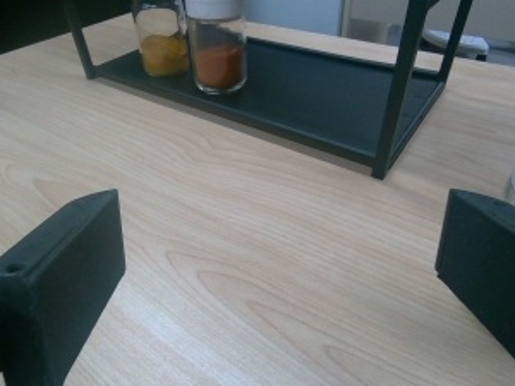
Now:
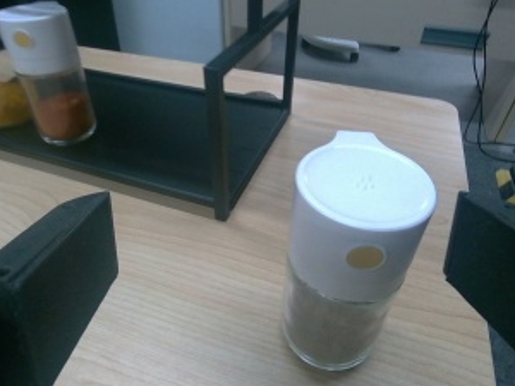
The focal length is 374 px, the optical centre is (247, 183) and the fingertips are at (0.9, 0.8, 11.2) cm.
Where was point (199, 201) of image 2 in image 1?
[356, 157]
